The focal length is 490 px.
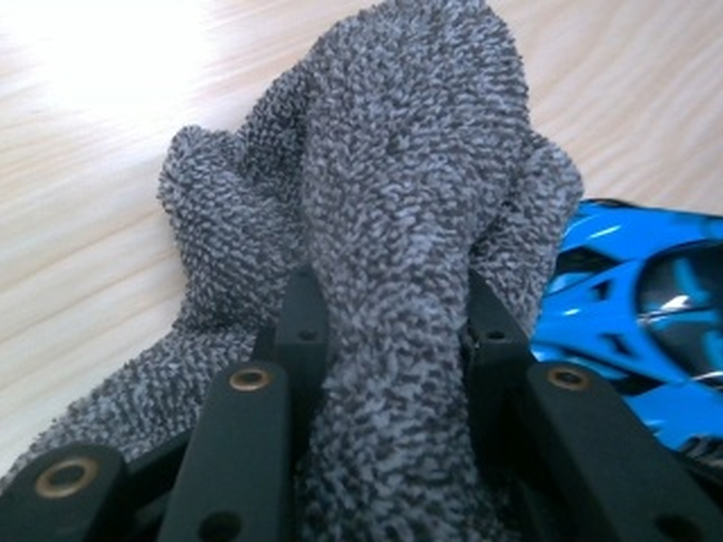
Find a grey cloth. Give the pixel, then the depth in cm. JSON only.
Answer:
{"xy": [387, 179], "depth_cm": 8.2}

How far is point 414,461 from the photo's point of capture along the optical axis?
0.065m

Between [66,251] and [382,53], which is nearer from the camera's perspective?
[382,53]

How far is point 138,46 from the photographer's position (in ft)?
0.529

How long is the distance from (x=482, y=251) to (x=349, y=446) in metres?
0.050

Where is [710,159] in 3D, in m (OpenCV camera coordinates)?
(0.132, -0.043, 0.192)

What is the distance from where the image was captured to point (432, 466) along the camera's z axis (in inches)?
2.57

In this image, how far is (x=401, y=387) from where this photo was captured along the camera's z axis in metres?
0.068

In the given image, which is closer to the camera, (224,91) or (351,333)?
(351,333)

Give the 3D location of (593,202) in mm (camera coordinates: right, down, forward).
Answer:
(60, -18, 131)

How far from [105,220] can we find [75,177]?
1.7 centimetres

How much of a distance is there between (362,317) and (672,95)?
201mm

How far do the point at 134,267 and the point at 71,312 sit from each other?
0.018m

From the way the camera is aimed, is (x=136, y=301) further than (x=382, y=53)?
Yes

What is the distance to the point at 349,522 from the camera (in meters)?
0.064

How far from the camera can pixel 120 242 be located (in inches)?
4.92

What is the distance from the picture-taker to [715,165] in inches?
7.52

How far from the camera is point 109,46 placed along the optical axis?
6.24 inches
